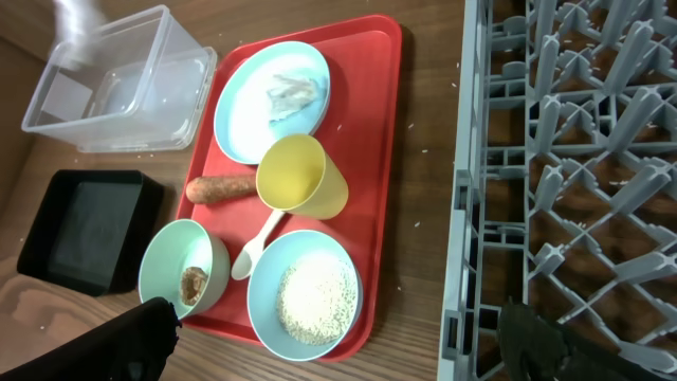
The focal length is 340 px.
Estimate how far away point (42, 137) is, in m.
0.774
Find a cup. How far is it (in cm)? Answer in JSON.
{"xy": [302, 186], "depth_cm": 37.6}
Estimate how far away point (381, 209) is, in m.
0.348
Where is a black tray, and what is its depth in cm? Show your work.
Location: (90, 234)
Edges: (71, 288), (111, 170)
Size in the image = sqrt((111 - 71)^2 + (288 - 170)^2) = 125 px
True size ≈ 19.5 cm
Distance from the camera = focal length * true size / size in the image = 340 * 19.5 / 125 = 53.0 cm
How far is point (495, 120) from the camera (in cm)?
33.9
